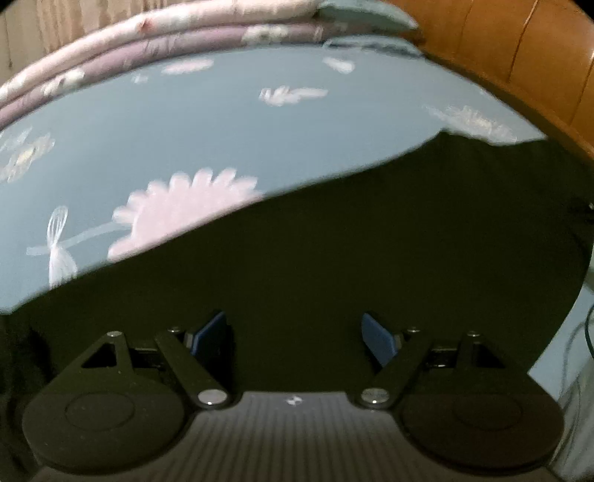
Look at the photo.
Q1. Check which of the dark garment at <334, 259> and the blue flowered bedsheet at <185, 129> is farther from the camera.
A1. blue flowered bedsheet

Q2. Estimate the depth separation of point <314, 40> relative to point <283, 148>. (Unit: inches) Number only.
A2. 19.5

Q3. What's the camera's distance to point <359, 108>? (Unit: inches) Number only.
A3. 15.3

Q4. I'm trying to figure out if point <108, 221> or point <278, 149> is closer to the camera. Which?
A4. point <108, 221>

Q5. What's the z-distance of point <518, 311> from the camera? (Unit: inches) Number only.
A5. 6.6

